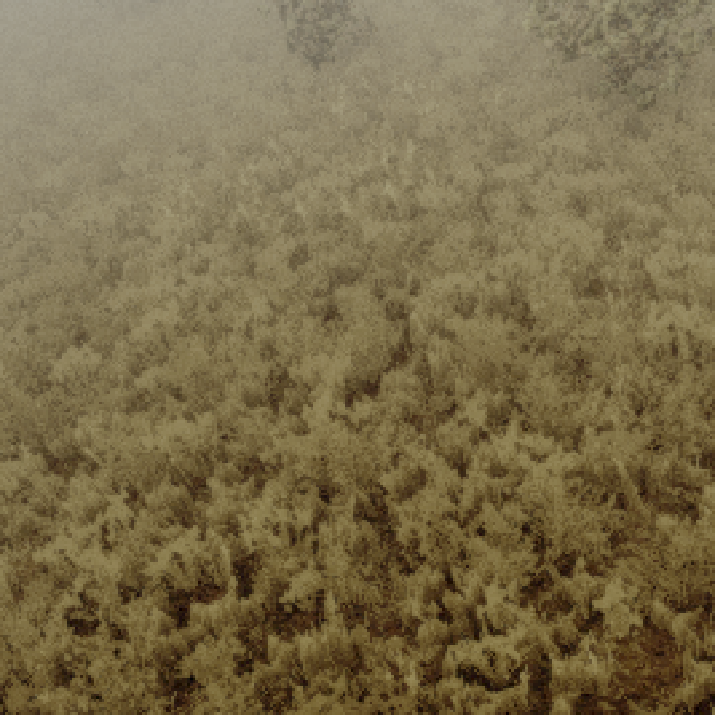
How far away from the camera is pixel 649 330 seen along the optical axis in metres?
7.62

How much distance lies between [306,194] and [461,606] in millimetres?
6248

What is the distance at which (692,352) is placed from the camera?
7164mm

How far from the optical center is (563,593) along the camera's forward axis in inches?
226

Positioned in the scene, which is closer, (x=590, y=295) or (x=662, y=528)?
(x=662, y=528)

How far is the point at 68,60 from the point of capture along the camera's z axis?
71.6 feet

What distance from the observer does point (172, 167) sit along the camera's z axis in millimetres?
13557

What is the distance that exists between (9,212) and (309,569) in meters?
9.90

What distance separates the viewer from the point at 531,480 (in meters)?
6.02

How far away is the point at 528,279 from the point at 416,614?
396 centimetres

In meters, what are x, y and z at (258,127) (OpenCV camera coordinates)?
(-1.63, -3.78, 13.79)

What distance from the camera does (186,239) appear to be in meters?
11.2

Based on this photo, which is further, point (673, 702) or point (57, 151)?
point (57, 151)

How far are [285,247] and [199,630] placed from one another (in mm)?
4784

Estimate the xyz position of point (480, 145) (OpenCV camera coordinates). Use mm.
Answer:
(1549, -2708, 10866)

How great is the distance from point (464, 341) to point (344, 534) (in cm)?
188

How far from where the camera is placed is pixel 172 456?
7443 mm

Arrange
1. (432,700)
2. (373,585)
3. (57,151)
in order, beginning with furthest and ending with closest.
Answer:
1. (57,151)
2. (373,585)
3. (432,700)

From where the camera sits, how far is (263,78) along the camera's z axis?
15651mm

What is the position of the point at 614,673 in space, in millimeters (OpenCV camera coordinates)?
(1534, 1885, 5296)

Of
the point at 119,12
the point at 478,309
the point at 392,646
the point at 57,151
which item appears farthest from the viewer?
the point at 119,12

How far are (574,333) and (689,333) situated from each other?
37.2 inches
